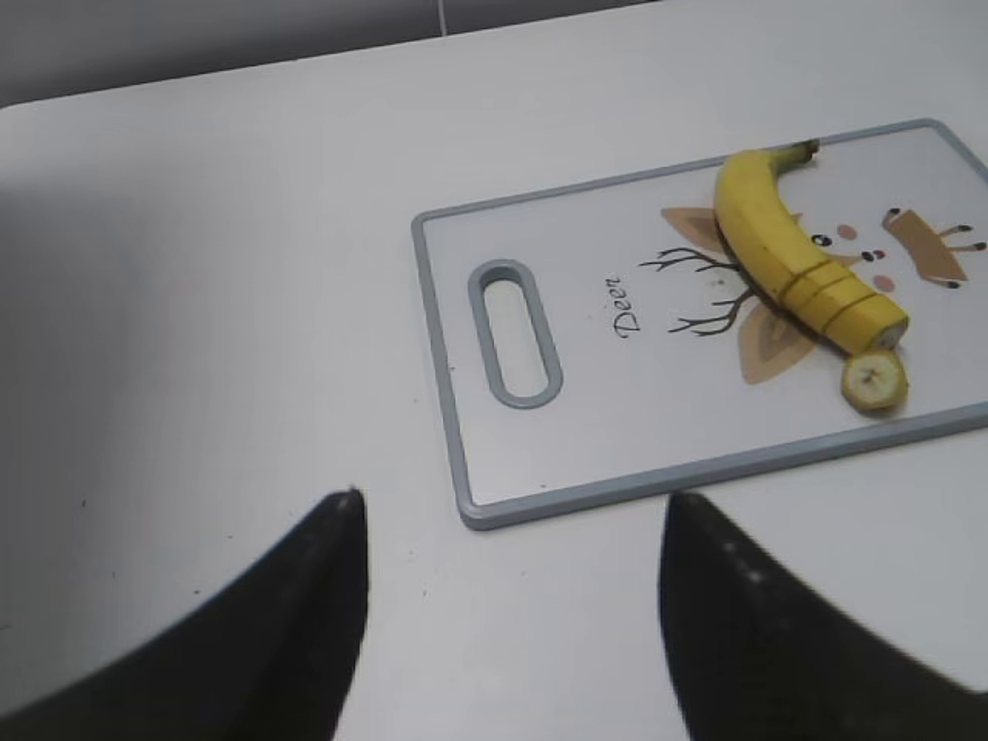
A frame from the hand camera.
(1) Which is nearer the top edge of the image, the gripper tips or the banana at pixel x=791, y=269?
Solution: The banana at pixel x=791, y=269 is nearer the top of the image than the gripper tips.
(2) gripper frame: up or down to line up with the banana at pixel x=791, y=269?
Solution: Move down.
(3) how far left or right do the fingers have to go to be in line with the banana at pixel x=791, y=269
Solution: Roughly 14.9 centimetres right.
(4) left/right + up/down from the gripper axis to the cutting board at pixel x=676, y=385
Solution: You'd move 8.9 centimetres right and 8.6 centimetres down.
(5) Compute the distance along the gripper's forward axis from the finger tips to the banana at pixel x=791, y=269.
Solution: Estimated 28.1 centimetres.
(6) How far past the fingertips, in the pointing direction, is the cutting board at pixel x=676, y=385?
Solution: 25.4 centimetres.
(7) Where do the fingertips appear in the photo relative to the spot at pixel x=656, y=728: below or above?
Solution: The fingertips appear above the spot at pixel x=656, y=728 in the photo.
